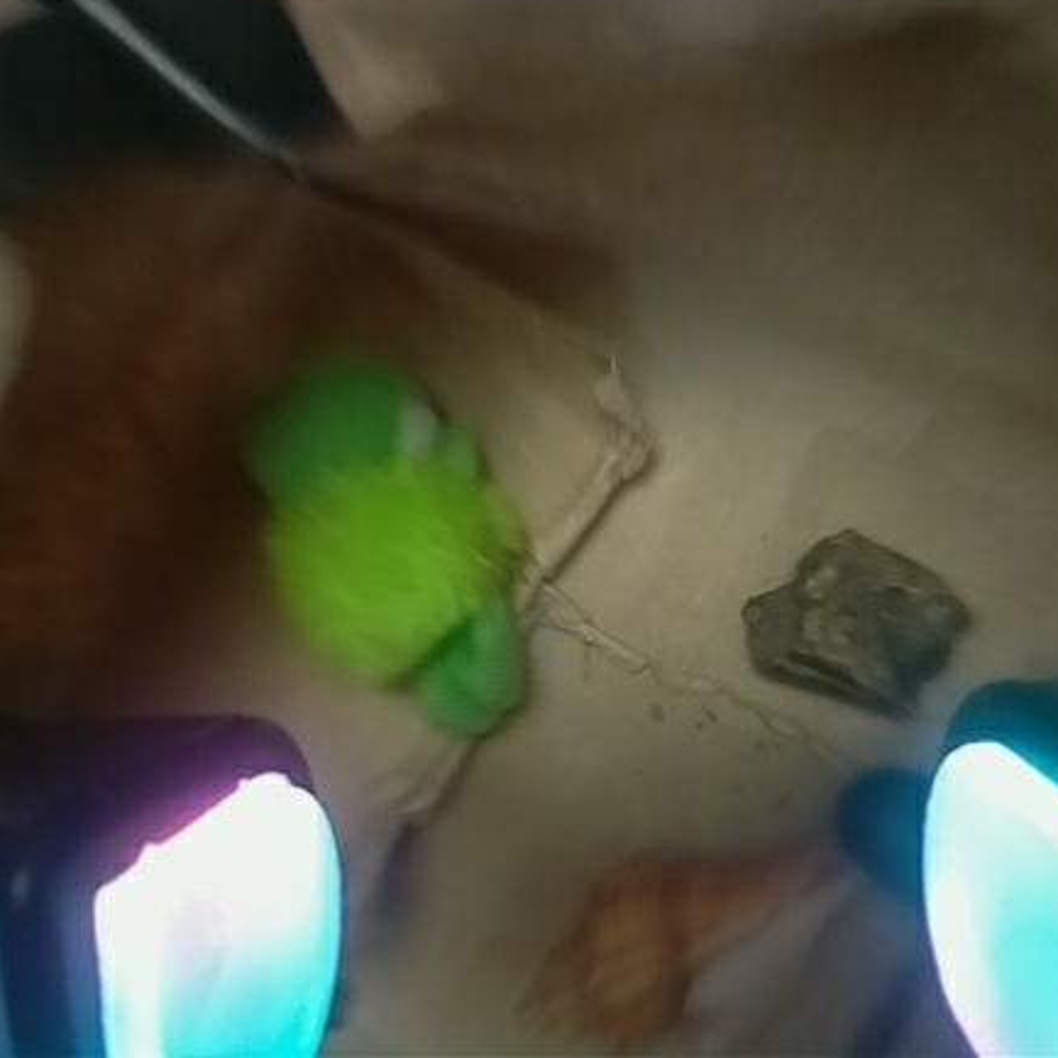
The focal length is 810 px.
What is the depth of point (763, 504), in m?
0.164
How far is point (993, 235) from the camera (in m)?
0.135
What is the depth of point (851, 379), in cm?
16.0
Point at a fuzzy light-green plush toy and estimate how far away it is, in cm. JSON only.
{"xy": [392, 543], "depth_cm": 13.7}
